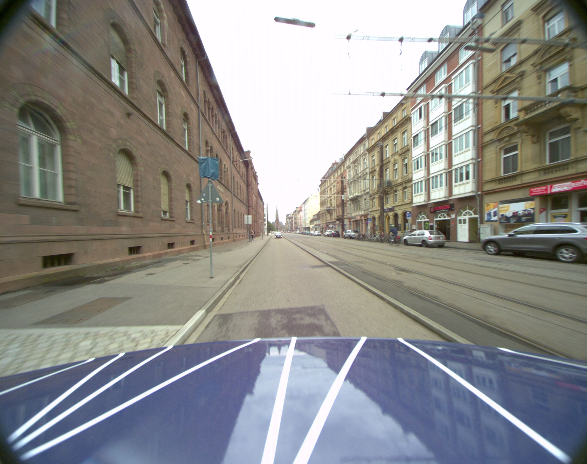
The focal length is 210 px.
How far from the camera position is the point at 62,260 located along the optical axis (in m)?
6.24

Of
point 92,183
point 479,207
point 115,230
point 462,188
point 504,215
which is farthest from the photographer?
point 462,188

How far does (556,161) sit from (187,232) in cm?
2513

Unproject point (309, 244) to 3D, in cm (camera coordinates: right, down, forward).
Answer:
(161, 114, 2277)

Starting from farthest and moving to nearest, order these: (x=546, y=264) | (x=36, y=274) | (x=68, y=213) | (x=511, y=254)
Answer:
(x=511, y=254) > (x=546, y=264) > (x=68, y=213) > (x=36, y=274)

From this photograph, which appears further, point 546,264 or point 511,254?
point 511,254

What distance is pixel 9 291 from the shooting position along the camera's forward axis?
4700mm

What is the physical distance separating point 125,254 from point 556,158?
991 inches

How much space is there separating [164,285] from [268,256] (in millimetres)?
8353

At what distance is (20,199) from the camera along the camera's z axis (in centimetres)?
548

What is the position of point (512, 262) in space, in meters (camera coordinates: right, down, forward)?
(10.09, 1.32, 9.55)

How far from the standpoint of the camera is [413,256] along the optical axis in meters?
11.8

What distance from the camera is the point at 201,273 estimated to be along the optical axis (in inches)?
313

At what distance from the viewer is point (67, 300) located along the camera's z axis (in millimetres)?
4740

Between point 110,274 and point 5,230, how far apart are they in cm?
315

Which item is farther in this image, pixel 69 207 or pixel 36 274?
pixel 69 207

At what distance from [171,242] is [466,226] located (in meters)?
23.8

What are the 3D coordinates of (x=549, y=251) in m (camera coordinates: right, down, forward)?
(11.34, 0.74, 9.17)

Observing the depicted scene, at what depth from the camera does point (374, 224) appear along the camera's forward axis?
121ft

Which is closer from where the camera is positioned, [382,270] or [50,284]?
[50,284]

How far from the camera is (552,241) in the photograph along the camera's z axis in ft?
30.0

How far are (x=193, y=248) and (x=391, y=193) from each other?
89.8ft

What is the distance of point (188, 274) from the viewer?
304 inches
